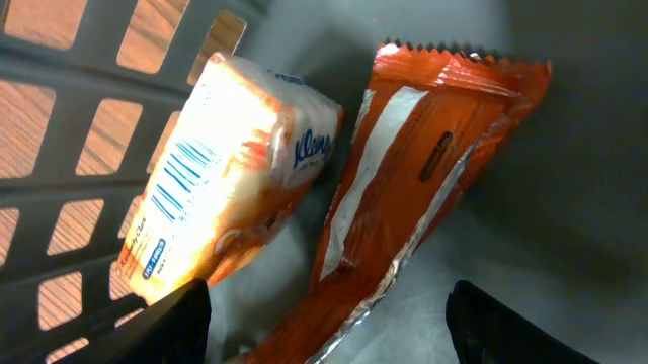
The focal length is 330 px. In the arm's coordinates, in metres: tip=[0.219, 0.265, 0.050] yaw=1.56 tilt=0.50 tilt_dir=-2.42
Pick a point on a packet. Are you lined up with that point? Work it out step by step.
Packet: pixel (248, 148)
Spot straight below the gripper: (336, 284)
Gap right in the image ≈ -0.012 m
Gap up in the image ≈ 0.043 m
Image right, in the arm's axes = (cos(yaw), sin(yaw)) = (cos(1.56), sin(1.56)) = (0.011, 1.000)
Image up, in the arm's axes = (-sin(yaw), cos(yaw)) = (-1.000, 0.011)
Move = gap right × image right + gap up × image up = -0.012 × (0.011, 1.000) + 0.043 × (-1.000, 0.011) = (-0.043, -0.012) m
Goal = tip + move = (0.219, 0.265) + (-0.043, -0.012) = (0.176, 0.253) m
Distance to move = √((-0.043)² + (-0.012)²) = 0.045 m
Lined up (within 0.02 m)? 0.045 ≥ 0.02, so no
